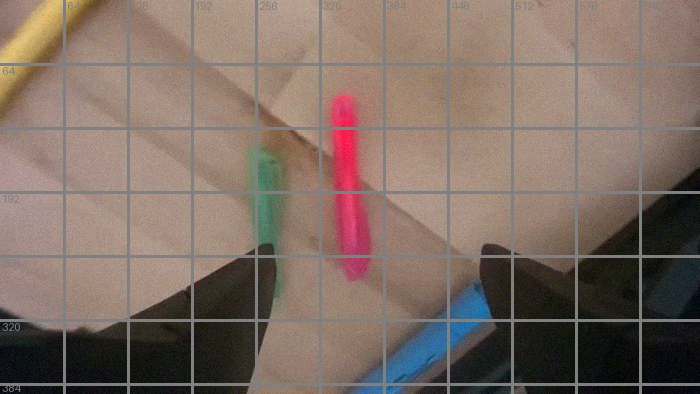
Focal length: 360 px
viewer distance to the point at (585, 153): 0.153m
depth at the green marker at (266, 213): 0.169m
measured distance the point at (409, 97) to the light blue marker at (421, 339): 0.125m
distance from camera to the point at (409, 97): 0.147m
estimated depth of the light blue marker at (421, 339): 0.189m
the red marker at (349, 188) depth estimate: 0.160m
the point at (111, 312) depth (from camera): 0.204m
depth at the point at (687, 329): 0.060m
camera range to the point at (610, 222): 0.165m
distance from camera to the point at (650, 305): 0.145m
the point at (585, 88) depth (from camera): 0.142m
